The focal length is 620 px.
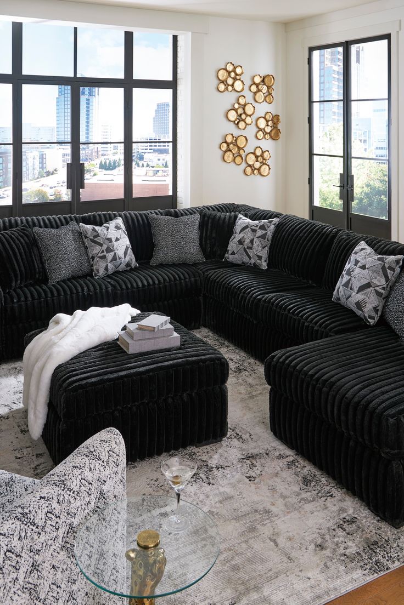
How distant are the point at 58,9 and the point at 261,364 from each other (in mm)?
3938

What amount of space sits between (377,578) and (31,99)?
545 cm

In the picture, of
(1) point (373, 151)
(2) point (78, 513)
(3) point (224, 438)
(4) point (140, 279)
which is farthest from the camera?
(1) point (373, 151)

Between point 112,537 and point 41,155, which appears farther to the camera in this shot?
point 41,155

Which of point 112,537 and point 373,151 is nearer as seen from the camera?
point 112,537

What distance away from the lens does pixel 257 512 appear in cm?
259

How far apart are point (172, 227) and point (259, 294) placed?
4.06 ft

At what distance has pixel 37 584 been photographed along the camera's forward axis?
1.34 meters

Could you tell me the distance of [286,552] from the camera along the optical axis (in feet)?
7.67

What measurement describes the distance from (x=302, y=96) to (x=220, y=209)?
7.23ft

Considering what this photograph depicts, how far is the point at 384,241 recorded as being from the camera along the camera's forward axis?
3982mm

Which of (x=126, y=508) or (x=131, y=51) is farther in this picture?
(x=131, y=51)

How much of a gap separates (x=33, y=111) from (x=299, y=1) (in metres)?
2.78

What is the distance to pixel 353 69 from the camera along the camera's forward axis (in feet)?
20.7

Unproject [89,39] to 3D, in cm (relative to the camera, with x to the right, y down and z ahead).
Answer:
(-114, -267, 631)

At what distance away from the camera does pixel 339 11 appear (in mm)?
6297

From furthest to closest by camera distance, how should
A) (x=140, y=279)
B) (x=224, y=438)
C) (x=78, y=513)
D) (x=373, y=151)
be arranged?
(x=373, y=151) > (x=140, y=279) > (x=224, y=438) > (x=78, y=513)

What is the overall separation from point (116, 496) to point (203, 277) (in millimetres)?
3318

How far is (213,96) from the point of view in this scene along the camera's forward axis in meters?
6.81

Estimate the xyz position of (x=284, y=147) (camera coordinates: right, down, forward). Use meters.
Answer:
(0.98, -1.85, 7.41)

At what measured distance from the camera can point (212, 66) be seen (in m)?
6.73

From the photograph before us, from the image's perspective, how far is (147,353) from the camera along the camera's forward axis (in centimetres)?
313

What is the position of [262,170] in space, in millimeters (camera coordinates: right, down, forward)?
(702, -1548, 7277)
